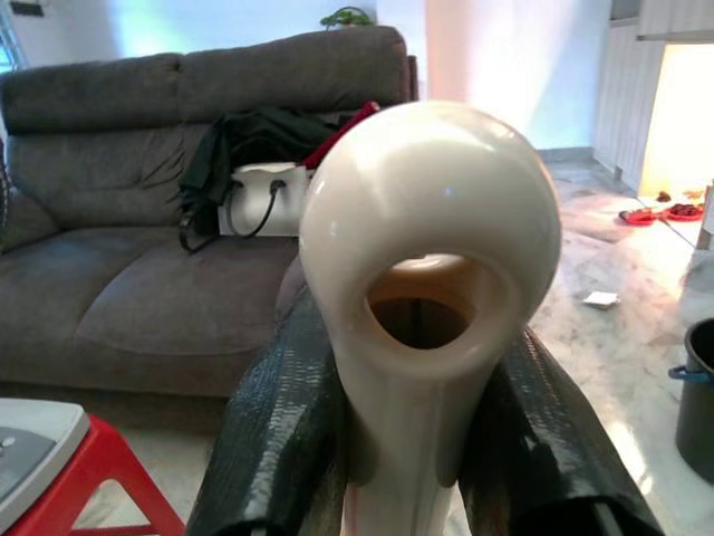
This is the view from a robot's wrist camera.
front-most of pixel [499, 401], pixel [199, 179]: pixel [499, 401]
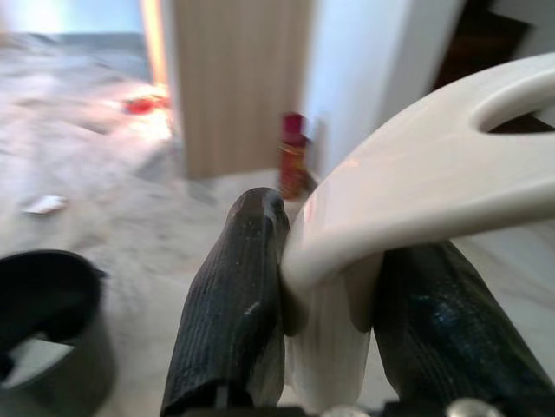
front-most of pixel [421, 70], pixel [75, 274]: pixel [75, 274]
